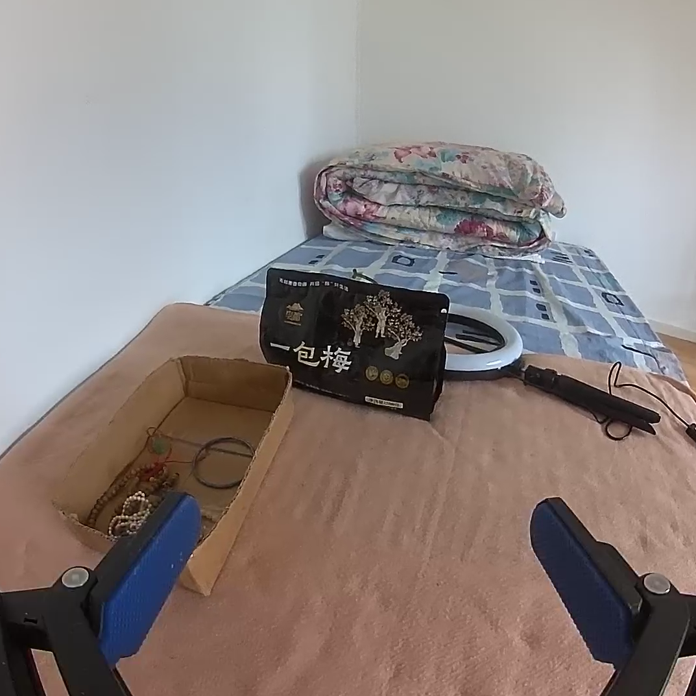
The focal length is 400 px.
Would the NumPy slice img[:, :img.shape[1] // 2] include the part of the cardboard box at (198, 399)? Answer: yes
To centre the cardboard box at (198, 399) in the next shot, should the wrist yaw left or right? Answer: left
